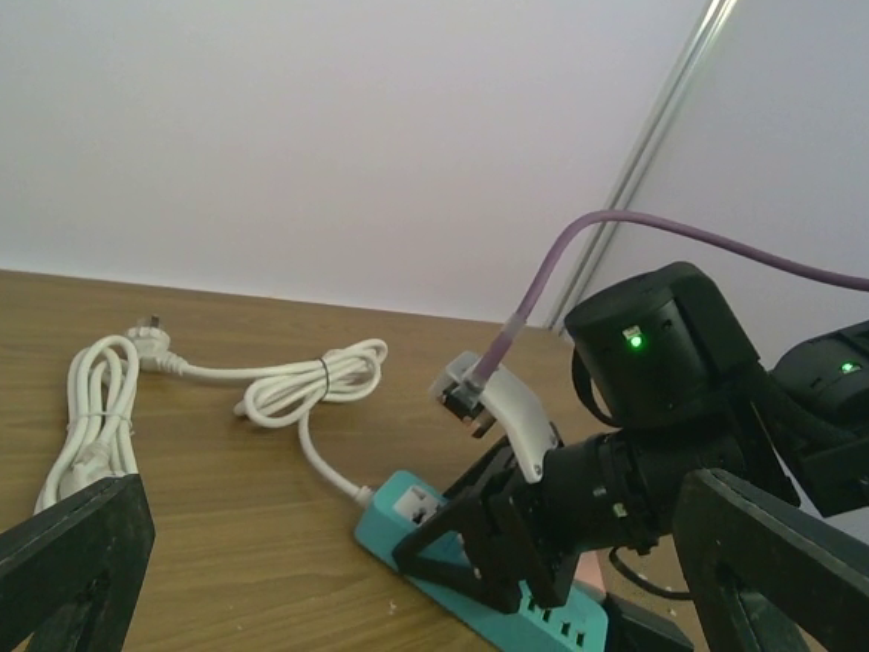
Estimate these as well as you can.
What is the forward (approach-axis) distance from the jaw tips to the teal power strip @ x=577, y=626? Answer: 152 millimeters
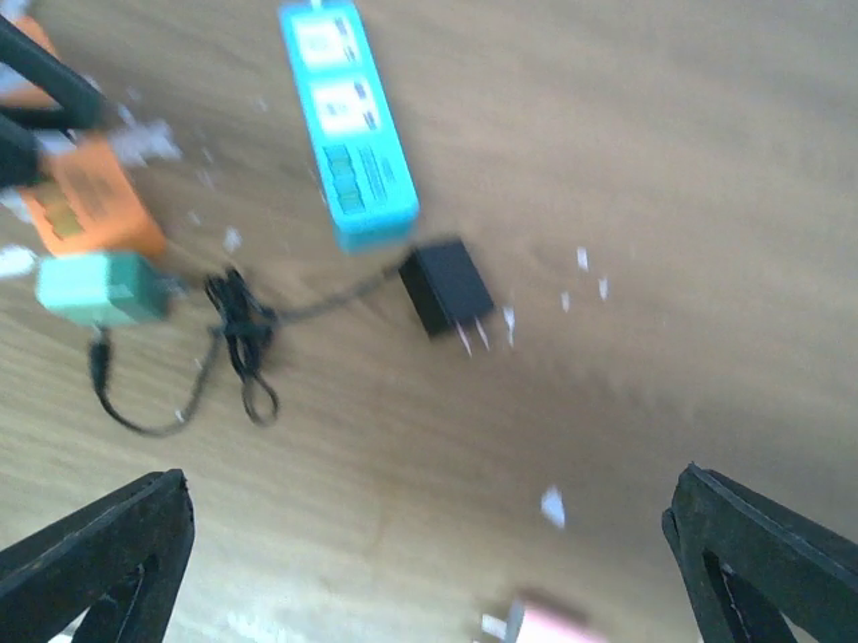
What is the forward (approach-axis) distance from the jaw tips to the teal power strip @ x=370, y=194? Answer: 221 millimeters
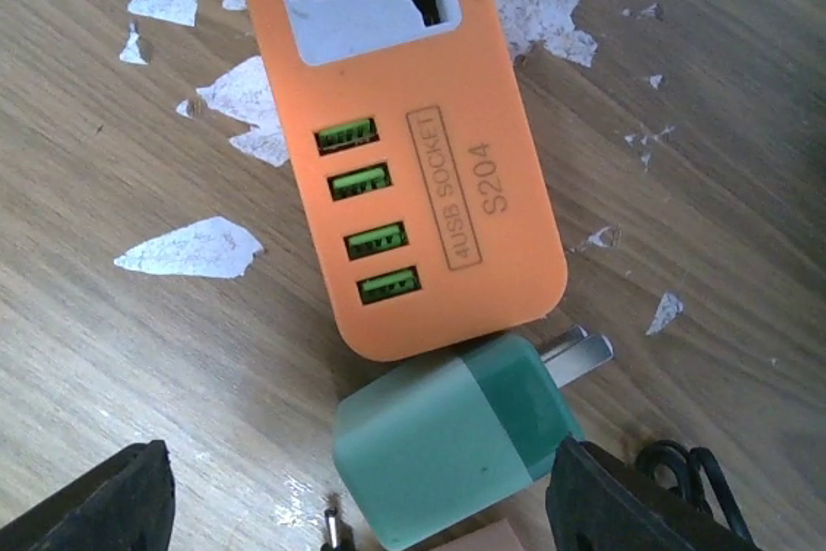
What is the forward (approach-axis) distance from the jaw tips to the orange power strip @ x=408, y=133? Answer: 44 millimeters
